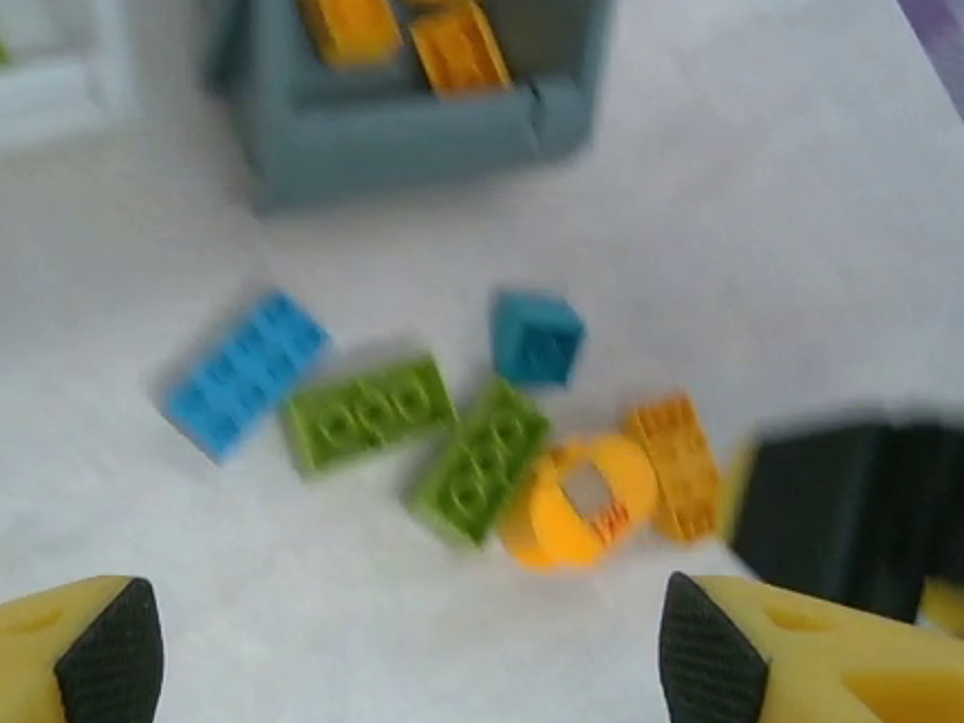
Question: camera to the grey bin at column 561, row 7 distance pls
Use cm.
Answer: 36.8 centimeters

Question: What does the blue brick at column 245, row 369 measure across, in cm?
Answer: 3.2 centimeters

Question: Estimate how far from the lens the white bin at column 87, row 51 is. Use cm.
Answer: 32.0 centimeters

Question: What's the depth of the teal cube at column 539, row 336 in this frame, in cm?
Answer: 37.2 centimeters

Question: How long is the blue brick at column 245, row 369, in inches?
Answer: 2.5 inches

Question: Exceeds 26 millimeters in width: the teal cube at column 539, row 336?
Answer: Yep

